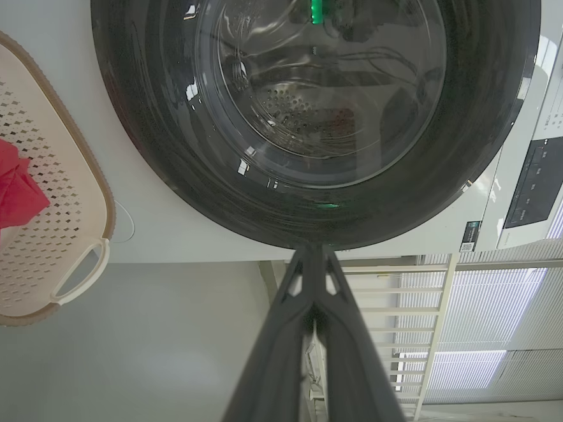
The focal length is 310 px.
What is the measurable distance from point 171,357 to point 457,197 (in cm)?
81.8

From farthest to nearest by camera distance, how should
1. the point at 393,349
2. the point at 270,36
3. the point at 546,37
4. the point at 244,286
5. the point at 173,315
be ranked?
the point at 393,349
the point at 244,286
the point at 173,315
the point at 270,36
the point at 546,37

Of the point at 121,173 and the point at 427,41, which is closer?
the point at 427,41

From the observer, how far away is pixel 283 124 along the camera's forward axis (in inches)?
17.66

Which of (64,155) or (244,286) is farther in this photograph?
(244,286)

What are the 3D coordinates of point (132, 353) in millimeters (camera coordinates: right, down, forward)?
(-320, 310, 719)

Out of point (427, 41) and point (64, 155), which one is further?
point (64, 155)

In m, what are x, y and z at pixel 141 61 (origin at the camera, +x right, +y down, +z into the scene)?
(-0.157, -0.168, 0.361)

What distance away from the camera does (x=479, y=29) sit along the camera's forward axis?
0.28 m

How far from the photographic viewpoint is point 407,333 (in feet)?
6.29

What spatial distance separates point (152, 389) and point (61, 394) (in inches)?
11.02

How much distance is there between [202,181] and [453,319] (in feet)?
6.95

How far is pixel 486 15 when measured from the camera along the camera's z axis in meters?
0.27

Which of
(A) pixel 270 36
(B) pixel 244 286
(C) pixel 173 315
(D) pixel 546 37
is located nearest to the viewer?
(D) pixel 546 37

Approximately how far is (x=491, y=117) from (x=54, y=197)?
600mm

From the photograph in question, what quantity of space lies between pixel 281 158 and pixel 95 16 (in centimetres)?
26.6

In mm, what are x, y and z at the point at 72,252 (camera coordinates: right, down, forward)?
(-272, 55, 440)

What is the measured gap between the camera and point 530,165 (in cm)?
38.1

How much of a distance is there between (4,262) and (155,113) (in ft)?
0.86

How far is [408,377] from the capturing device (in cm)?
214.7

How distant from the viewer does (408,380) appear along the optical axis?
2.16 metres

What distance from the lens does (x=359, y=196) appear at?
427 mm

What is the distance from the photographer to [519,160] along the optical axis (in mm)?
378
